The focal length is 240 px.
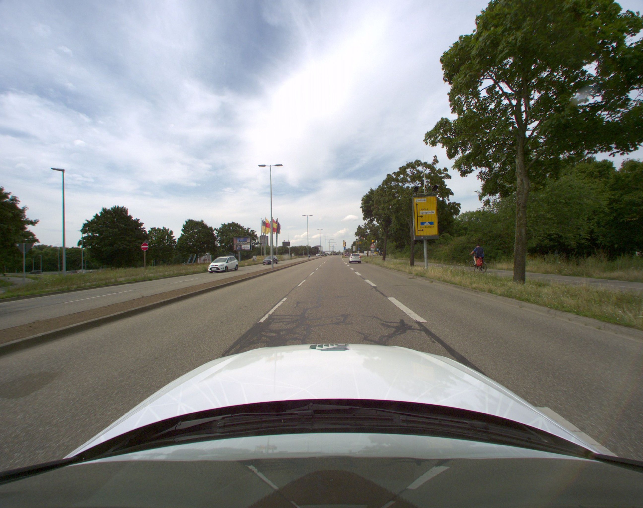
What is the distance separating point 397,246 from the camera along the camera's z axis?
4982 centimetres

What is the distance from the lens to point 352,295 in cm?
901

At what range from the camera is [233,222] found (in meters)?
76.0

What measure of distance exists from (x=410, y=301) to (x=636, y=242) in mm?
32954

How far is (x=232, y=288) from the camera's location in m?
11.2

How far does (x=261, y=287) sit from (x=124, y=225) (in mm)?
59751

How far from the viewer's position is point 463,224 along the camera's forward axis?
69.5 m

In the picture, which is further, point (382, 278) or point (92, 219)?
point (92, 219)

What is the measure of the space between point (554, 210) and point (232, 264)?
29.5m

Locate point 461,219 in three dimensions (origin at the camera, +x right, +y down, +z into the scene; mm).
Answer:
(39134, -9438, 69334)

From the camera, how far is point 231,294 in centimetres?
964

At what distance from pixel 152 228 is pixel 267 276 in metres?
69.9

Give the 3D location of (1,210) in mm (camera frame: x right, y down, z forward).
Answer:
(-32025, -4115, 23760)

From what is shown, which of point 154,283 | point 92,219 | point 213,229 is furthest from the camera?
point 213,229

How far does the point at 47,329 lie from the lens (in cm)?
485

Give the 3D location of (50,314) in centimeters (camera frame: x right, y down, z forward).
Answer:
(-830, 183, 723)

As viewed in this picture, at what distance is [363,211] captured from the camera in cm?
3175

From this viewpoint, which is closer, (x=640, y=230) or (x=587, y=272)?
(x=587, y=272)

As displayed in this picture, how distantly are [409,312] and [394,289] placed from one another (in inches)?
165

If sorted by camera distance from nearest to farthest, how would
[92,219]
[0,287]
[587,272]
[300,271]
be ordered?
[0,287] → [587,272] → [300,271] → [92,219]

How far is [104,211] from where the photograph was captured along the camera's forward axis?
5242 centimetres

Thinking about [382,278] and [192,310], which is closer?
[192,310]

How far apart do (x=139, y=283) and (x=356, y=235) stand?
43717mm
